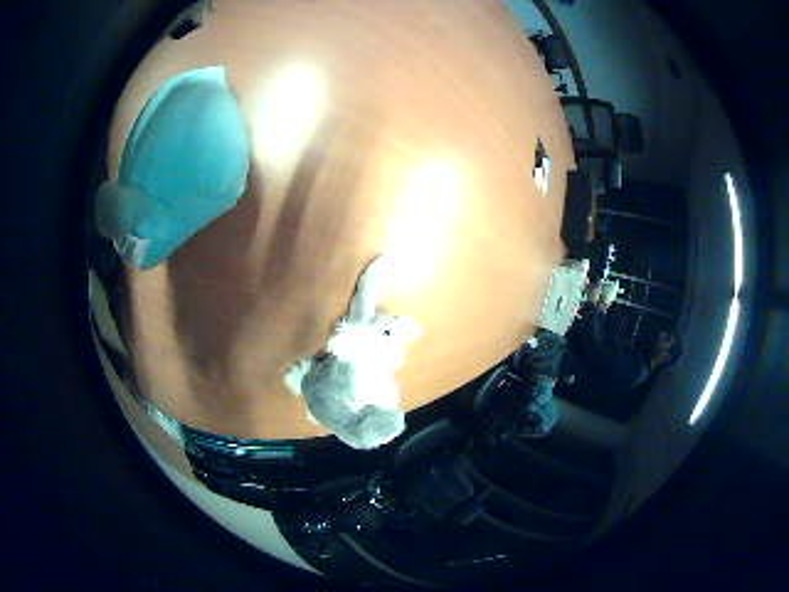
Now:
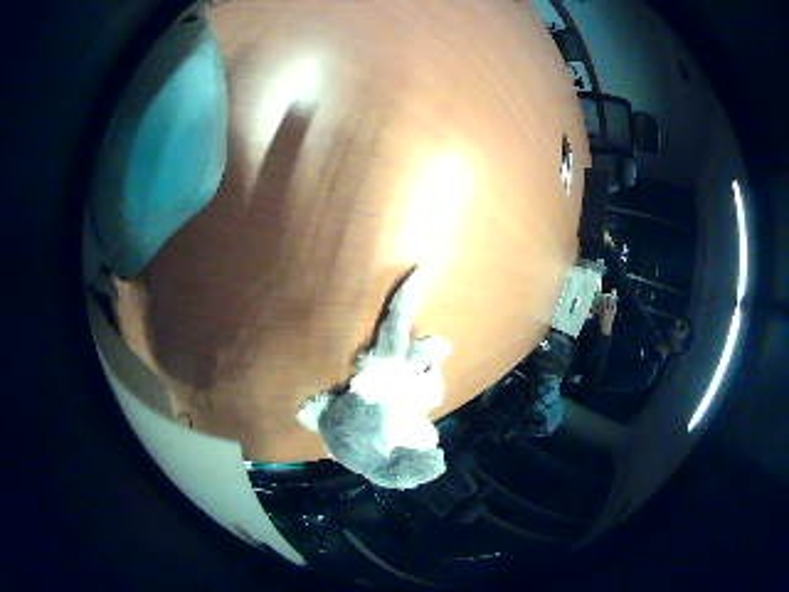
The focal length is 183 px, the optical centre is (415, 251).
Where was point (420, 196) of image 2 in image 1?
[384, 194]
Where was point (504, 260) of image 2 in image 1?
[471, 253]
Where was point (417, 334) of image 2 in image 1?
[387, 313]
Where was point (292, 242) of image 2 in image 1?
[284, 228]
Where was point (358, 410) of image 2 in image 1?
[332, 369]
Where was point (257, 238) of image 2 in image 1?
[259, 223]
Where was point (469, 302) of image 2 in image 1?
[437, 289]
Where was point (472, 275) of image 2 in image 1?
[437, 264]
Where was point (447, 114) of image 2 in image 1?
[409, 128]
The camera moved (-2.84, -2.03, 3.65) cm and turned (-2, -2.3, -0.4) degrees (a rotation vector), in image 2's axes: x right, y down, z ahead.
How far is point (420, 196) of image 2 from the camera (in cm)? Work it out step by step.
Match in image 1: (384, 194)
Lens distortion: small
Without the rotation = (384, 194) rotated by (2, 2.3, 0.4) degrees = (392, 187)
Disparity in x = 392 - 420 = -28 px
Pixels from centre = 392 - 415 = -23 px
Depth = (focal length * move right - pixels from centre * move ahead) / disparity = (183 * (-2.84) - (-23) * 3.65) / (-28) = (-519.72 - (-83.95)) / (-28) = -435.77 / (-28) = 15.6 cm
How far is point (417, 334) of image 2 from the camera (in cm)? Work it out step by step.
Match in image 1: (387, 313)
Lens distortion: small
Without the rotation = (387, 313) rotated by (2, 2.3, 0.4) degrees = (394, 305)
Disparity in y = 305 - 334 = -29 px
Pixels from centre = 305 - 251 = 54 px
Depth = (focal length * move down - pixels from centre * move ahead) / disparity = (183 * (-2.03) - 54 * 3.65) / (-29) = (-371.49 - 197.1) / (-29) = -568.59 / (-29) = 19.6 cm
